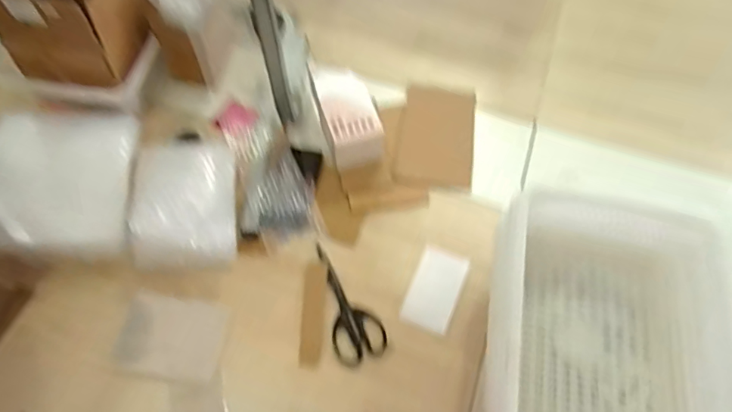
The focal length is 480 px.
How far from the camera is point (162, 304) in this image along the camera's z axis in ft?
2.464

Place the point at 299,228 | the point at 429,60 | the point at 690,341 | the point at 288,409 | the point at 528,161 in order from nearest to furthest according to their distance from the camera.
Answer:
the point at 690,341 → the point at 288,409 → the point at 299,228 → the point at 528,161 → the point at 429,60

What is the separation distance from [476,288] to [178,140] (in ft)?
1.898

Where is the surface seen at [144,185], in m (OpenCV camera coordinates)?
(-0.351, -0.033, 0.765)

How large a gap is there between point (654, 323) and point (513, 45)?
641mm

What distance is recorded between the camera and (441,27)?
105.6 centimetres

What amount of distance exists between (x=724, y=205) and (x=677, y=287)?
0.456 metres

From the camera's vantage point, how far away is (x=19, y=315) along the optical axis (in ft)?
2.424

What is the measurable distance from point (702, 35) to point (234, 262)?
1192mm

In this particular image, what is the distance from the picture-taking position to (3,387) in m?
0.705

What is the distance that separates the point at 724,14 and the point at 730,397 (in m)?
0.993

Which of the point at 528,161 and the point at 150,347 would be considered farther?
the point at 528,161

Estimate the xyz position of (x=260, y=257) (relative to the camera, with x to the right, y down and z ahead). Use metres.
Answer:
(-0.171, 0.083, 0.783)

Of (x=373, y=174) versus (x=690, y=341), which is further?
(x=373, y=174)

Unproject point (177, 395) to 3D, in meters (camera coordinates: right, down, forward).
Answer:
(-0.275, 0.276, 0.703)

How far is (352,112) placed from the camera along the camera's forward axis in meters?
0.817

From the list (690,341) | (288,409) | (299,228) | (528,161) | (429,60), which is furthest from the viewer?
(429,60)

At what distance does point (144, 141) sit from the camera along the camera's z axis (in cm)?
87.0

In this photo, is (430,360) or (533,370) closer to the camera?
(533,370)

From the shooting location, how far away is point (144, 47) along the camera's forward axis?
0.879 metres

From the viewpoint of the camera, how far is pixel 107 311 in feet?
2.442

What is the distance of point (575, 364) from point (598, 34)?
0.996 meters

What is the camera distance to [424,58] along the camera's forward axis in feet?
3.317
